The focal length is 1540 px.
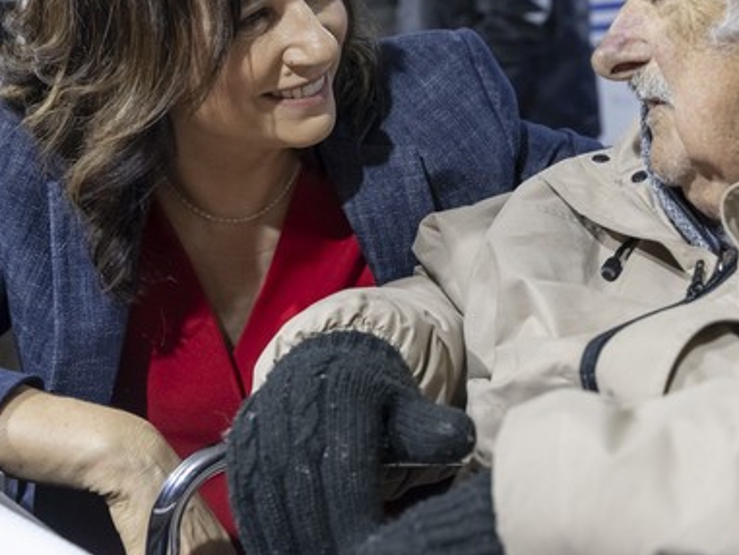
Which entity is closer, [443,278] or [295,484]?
[295,484]

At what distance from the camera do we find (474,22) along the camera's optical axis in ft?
12.2

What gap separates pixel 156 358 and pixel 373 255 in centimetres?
30

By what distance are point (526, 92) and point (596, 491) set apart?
2.75 meters

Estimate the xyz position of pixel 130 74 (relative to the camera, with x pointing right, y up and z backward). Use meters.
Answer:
(-0.28, 0.24, -1.84)

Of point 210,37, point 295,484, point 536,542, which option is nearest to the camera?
point 536,542

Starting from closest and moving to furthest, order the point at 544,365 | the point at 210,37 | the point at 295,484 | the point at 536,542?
the point at 536,542 → the point at 295,484 → the point at 544,365 → the point at 210,37

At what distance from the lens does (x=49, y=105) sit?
73.4 inches

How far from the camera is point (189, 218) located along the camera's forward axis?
200 centimetres

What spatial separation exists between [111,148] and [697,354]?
2.58 feet

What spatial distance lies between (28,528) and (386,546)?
373mm

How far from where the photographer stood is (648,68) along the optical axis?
153cm

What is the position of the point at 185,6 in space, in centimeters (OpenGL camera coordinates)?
(-21, 31, -180)

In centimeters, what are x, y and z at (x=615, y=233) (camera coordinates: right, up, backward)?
(27, 5, -168)

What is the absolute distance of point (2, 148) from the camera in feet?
6.16

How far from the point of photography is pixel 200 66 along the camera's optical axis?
5.96 ft

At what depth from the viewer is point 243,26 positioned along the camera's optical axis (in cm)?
182

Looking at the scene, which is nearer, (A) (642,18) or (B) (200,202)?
(A) (642,18)

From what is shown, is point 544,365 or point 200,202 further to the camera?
point 200,202

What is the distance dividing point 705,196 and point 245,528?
59 cm

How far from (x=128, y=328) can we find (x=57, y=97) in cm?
30

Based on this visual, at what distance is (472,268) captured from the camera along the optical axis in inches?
68.0

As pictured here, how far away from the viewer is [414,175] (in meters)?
1.95
